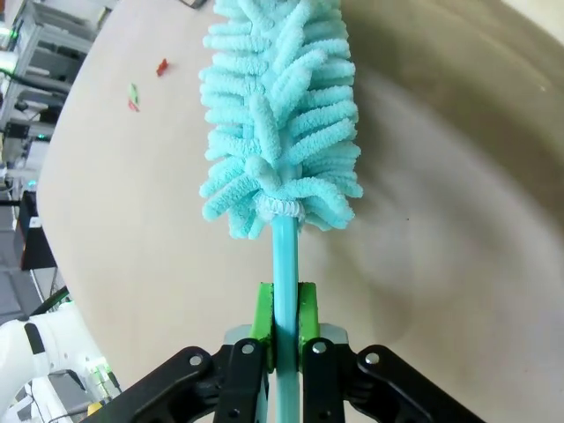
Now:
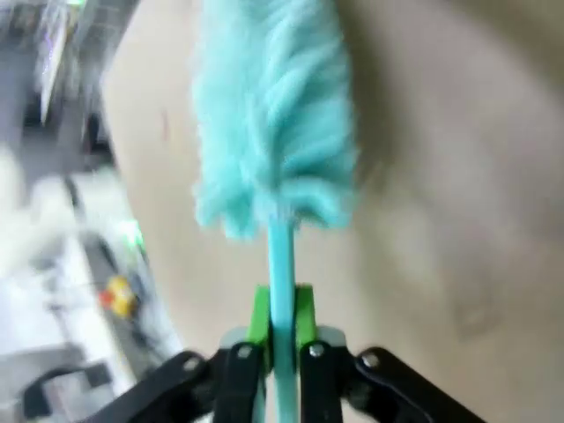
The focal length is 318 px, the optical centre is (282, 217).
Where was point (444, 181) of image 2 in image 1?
[456, 313]
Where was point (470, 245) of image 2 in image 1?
[487, 361]
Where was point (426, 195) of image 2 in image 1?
[440, 329]
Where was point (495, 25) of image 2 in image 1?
[489, 140]
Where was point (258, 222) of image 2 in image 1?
moved
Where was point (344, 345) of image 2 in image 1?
on the gripper
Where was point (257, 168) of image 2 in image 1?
moved
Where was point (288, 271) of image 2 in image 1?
moved
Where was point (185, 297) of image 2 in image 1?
out of view
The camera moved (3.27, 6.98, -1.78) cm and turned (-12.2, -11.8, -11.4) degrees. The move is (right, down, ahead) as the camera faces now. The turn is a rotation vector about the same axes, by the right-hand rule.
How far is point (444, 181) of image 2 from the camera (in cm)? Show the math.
Match in image 1: (456, 313)
Lens distortion: too large to triangulate
Estimated depth ≈ 17.4 cm
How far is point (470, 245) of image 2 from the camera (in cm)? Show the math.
Match in image 1: (487, 361)
Lens distortion: too large to triangulate
Estimated depth ≈ 16.7 cm
